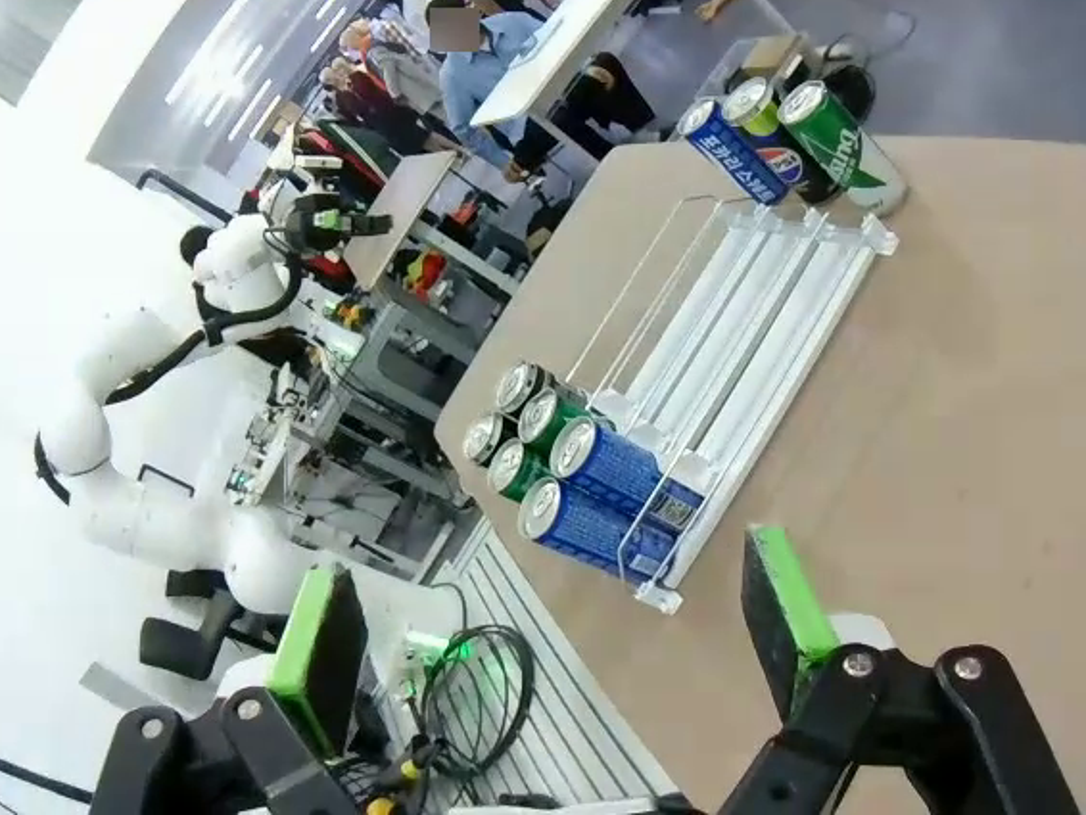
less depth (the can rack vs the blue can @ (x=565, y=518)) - the blue can
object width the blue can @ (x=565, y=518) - 47 mm
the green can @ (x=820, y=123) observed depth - 536 mm
